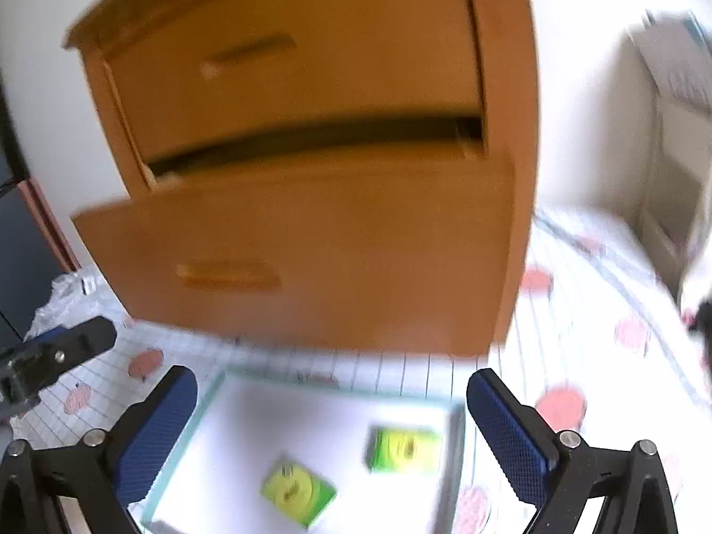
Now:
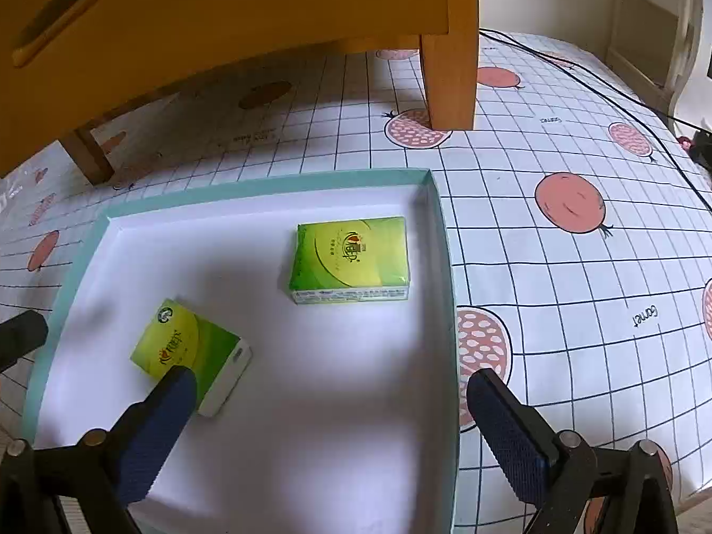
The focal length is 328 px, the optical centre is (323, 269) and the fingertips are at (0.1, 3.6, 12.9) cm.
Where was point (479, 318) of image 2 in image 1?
[473, 494]
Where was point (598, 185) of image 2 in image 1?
[586, 392]
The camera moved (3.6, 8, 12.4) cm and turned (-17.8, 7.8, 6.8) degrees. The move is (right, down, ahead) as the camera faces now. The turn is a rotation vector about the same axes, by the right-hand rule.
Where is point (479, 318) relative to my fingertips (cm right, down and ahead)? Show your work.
Match in image 1: (473, 494)
Lens distortion: too large to triangulate
Depth by eye ≈ 16.2 cm
Right of the camera ≈ 8.4 cm
Down from the camera ≈ 2.6 cm
From the fingertips = (right, down, depth) − fingertips = (8.4, 2.6, 16.2) − (0.1, 3.6, 12.9) = (8.3, -1.0, 3.3) cm
Would the fingertips close on that exact spot? no
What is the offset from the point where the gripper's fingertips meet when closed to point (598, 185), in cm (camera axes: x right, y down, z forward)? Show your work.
Match in image 1: (586, 392)
Lens distortion: too large to triangulate
Depth by eye ≈ 18.4 cm
Right of the camera ≈ 21.8 cm
Down from the camera ≈ -6.7 cm
From the fingertips = (right, down, depth) − fingertips = (21.8, -6.7, 18.4) − (0.1, 3.6, 12.9) = (21.7, -10.3, 5.5) cm
Would the fingertips close on that exact spot? no
